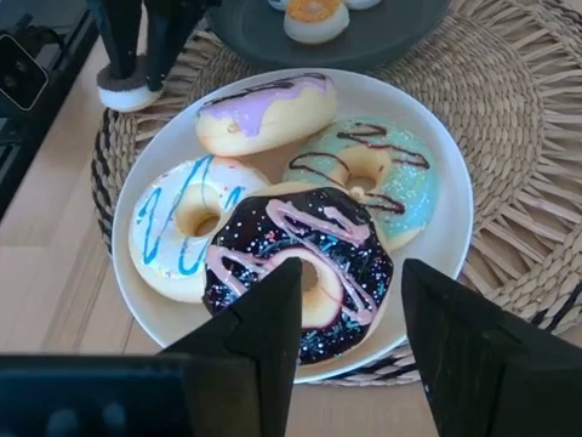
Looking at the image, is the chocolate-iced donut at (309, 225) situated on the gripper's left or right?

left

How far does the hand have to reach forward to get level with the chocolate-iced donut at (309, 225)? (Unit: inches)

roughly 2 inches

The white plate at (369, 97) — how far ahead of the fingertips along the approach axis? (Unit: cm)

roughly 17 centimetres

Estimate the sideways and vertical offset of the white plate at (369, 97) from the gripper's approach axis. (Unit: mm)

right: 23 millimetres, up: 40 millimetres

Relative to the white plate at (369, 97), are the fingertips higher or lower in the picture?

lower

